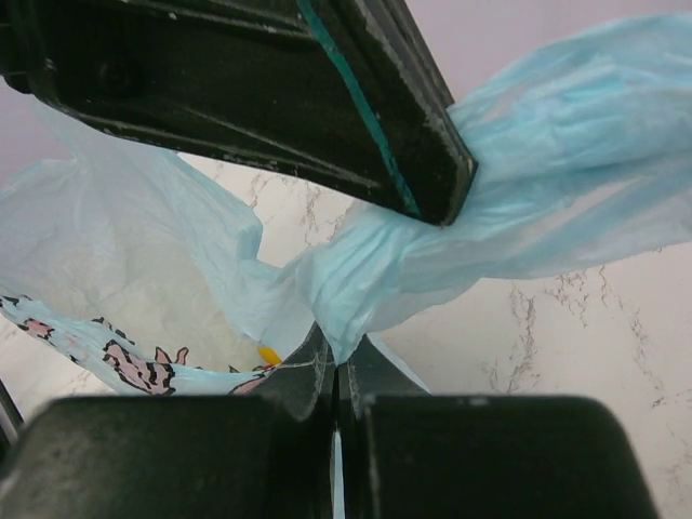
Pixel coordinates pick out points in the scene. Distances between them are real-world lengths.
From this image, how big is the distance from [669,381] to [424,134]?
1.389 ft

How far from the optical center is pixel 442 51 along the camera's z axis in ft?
2.068

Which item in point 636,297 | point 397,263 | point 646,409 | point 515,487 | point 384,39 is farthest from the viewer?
point 636,297

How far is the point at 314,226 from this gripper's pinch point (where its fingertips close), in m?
0.445

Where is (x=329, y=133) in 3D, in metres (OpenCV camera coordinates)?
(-0.003, -0.023, 0.075)

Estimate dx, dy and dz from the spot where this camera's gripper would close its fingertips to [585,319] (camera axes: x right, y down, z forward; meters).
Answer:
(0.243, 0.038, 0.270)

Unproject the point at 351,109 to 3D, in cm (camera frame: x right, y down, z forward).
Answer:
(0.1, -2.5, 7.1)

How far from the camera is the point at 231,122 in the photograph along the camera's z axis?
0.083 meters

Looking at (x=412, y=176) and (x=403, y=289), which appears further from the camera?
(x=403, y=289)

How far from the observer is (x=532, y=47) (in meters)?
0.540

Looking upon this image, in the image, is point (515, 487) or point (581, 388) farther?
point (581, 388)

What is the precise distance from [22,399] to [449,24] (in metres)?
0.746

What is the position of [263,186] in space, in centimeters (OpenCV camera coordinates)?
(-12.7, -11.7, 66.6)

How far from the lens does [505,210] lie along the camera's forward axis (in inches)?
3.54

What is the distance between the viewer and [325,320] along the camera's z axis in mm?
110

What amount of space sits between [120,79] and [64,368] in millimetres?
565

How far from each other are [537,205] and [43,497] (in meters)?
0.091

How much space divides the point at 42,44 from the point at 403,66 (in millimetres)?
69

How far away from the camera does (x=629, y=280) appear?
0.433 meters

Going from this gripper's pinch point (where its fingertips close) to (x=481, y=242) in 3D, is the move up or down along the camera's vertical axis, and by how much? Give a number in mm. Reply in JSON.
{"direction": "up", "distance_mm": 25}

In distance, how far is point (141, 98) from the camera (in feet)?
0.293

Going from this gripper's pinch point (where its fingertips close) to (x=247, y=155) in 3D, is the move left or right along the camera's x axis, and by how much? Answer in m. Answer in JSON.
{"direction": "left", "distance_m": 0.017}

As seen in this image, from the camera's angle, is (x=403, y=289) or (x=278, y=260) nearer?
(x=403, y=289)

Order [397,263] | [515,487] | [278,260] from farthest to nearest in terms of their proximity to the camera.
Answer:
[278,260] → [397,263] → [515,487]

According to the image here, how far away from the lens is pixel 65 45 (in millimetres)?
81

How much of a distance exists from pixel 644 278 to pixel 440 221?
456mm

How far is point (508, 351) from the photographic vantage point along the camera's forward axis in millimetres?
416
